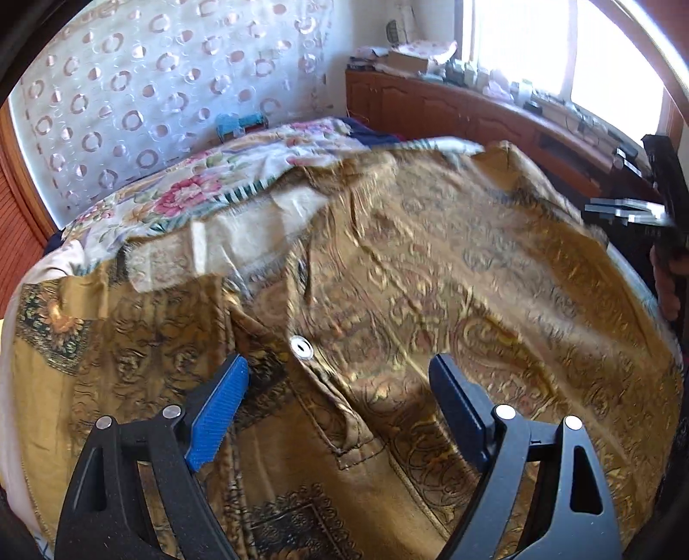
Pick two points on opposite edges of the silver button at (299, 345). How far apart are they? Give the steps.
Actual size ≈ 1.4 cm
Opposite edges: (293, 335), (309, 360)
Apparent size = sqrt((309 - 293)^2 + (360 - 335)^2) = 30 px
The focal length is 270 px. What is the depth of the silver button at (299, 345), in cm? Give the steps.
Distance from the camera = focal length * actual size / apparent size = 270 * 1.4 / 30 = 12.6 cm
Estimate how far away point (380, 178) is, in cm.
22.2
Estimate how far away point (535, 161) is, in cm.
78.8
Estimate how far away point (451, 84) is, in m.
1.019
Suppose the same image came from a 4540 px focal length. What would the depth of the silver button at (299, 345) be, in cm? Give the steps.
Distance from the camera = focal length * actual size / apparent size = 4540 * 1.4 / 30 = 211.9 cm
